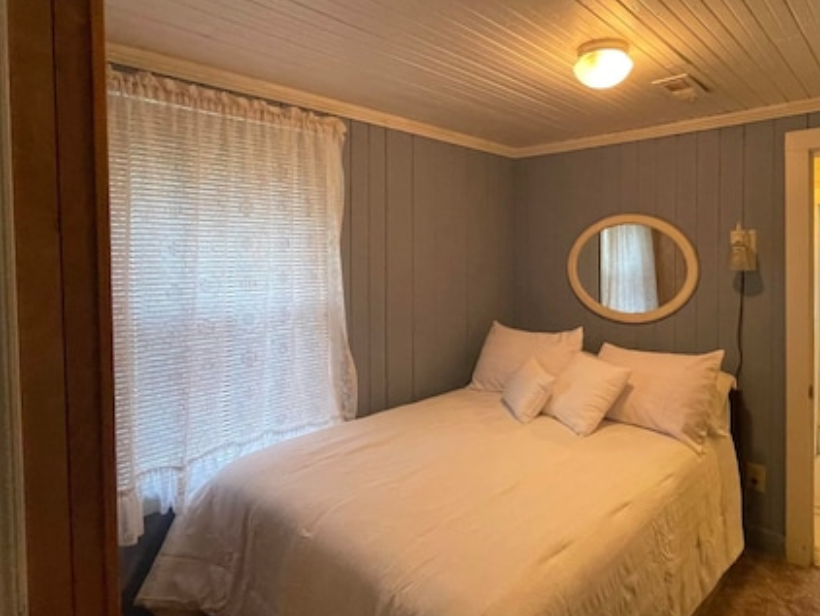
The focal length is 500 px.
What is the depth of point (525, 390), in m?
2.54
